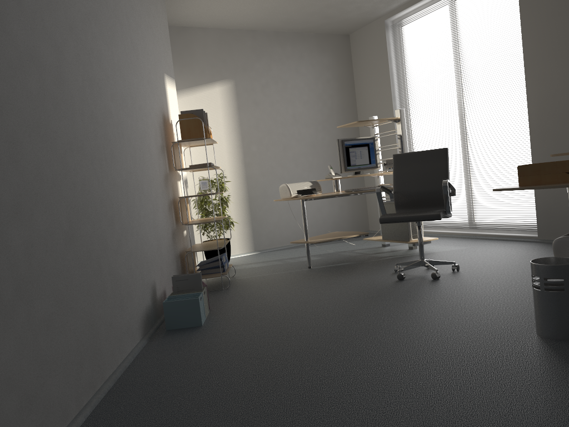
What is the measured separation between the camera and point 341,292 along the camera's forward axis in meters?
3.86

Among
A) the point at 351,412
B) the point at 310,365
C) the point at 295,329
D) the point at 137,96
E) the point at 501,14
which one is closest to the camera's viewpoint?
the point at 351,412

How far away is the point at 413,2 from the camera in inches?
243

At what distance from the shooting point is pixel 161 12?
5.00 m

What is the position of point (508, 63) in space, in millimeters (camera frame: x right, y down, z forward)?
(2420, -1627, 5333)

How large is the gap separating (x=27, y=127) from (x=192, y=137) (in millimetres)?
2671

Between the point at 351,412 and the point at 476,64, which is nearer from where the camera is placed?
the point at 351,412

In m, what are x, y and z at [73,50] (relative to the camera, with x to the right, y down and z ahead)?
(-1.07, -0.83, 2.51)

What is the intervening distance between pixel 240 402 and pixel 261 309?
1.51 m

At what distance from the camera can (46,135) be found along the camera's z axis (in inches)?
82.3

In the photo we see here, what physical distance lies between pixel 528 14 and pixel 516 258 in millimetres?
2435

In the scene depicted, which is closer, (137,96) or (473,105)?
(137,96)

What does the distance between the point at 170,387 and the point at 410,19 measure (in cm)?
566

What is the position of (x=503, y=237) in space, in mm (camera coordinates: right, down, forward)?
(2420, 261, 5454)

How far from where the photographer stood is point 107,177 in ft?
9.19

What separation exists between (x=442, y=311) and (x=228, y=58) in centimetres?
465

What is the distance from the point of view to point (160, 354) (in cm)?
284

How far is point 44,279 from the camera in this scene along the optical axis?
1.93 metres

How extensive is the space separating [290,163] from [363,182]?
1284 millimetres

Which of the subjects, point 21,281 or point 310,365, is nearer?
point 21,281

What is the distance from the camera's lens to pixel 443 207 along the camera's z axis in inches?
167

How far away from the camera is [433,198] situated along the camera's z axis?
4.26 m

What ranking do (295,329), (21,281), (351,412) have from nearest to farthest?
(21,281) → (351,412) → (295,329)
